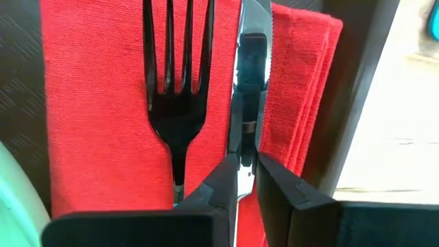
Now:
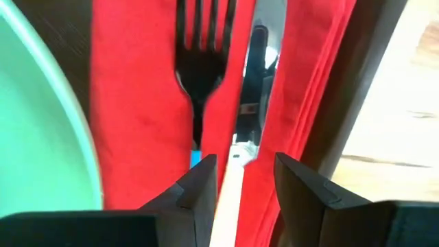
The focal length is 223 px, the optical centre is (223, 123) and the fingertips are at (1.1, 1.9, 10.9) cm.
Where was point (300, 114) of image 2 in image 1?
[290, 154]
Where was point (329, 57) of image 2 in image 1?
[316, 93]
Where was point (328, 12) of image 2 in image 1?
[312, 48]
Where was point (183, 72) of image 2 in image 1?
[158, 119]
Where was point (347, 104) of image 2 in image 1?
[336, 140]
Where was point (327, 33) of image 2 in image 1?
[312, 70]
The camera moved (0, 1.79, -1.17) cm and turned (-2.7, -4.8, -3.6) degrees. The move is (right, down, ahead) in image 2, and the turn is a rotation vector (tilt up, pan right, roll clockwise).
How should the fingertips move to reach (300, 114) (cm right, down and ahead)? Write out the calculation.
In image 1: (290, 154)
Lens distortion: small
Corrected for the turn = (290, 154) rotated by (2.7, 4.8, 3.6) degrees = (309, 149)
Disparity in y = 149 - 114 = 35 px
Pixels from centre = 149 - 123 = 26 px
Depth = (focal length * move down - pixels from centre * move ahead) / disparity = (223 * 1.79 - 26 * (-1.17)) / 35 = (399.17 - (-30.42)) / 35 = 429.59 / 35 = 12.3 cm
Right of the camera = (x - centre x) * depth / focal length = (300 - 223) * 12.3 / 223 = 4.2 cm
Down from the camera = (y - centre y) * depth / focal length = (114 - 123) * 12.3 / 223 = -0.5 cm
Offset = (right, down, depth) - fingertips = (4.2, -0.5, 12.3) - (1.1, 1.9, 10.9) = (3.1, -2.4, 1.4) cm
Would closing now pinch that exact spot? no
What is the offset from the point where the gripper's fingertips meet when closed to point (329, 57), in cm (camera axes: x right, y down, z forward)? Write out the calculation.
In image 1: (316, 93)
Lens distortion: small
Corrected for the turn = (316, 93) rotated by (2.7, 4.8, 3.6) degrees = (342, 88)
Disparity in y = 88 - 57 = 31 px
Pixels from centre = 88 - 123 = -35 px
Depth = (focal length * move down - pixels from centre * move ahead) / disparity = (223 * 1.79 - (-35) * (-1.17)) / 31 = (399.17 - 40.95) / 31 = 358.22 / 31 = 11.6 cm
Right of the camera = (x - centre x) * depth / focal length = (329 - 223) * 11.6 / 223 = 5.5 cm
Down from the camera = (y - centre y) * depth / focal length = (57 - 123) * 11.6 / 223 = -3.4 cm
Offset = (right, down, depth) - fingertips = (5.5, -3.4, 11.6) - (1.1, 1.9, 10.9) = (4.4, -5.3, 0.7) cm
Would closing now pinch that exact spot? no
